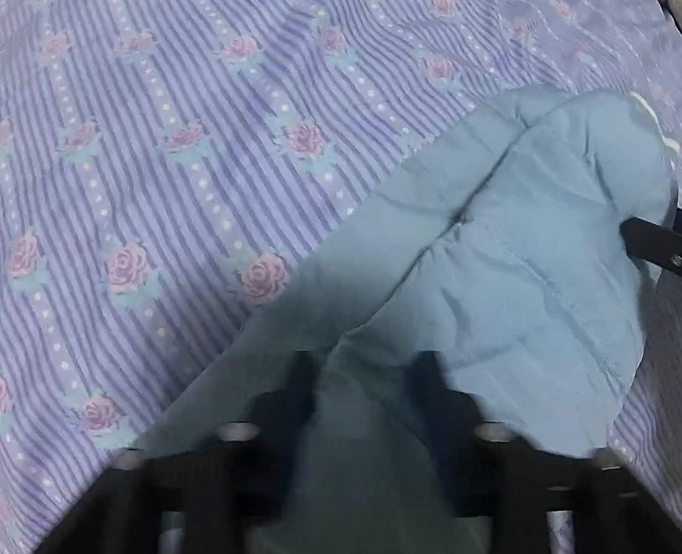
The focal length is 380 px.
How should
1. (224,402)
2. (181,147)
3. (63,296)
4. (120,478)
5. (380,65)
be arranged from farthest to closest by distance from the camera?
(380,65)
(181,147)
(63,296)
(224,402)
(120,478)

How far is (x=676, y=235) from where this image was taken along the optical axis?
121 mm

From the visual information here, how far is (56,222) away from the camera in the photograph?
149mm

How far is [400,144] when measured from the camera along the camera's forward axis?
0.185m

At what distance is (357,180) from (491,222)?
68 millimetres

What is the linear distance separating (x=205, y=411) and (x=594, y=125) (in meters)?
0.215

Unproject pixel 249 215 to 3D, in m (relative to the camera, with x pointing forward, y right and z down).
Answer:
(0.165, -0.041, -0.027)

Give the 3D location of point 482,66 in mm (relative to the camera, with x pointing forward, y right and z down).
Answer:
(210, 93, -140)

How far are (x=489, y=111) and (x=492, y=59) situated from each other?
0.278 ft

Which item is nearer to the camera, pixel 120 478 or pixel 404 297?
pixel 120 478

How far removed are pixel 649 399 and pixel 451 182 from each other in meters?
0.211

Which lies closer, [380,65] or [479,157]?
[479,157]

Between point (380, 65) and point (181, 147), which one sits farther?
point (380, 65)

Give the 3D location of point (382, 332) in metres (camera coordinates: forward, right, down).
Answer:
(0.127, 0.014, 0.019)

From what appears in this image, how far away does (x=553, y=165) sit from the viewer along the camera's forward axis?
15.0cm

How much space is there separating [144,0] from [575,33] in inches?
14.00

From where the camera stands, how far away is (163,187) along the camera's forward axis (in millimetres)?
162

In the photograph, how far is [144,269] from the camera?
153 millimetres

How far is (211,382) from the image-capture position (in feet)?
0.415

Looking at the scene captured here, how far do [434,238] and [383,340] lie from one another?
50mm

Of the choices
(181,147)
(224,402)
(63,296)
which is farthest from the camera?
(181,147)

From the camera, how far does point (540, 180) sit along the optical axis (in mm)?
150

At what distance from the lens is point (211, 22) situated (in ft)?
0.611
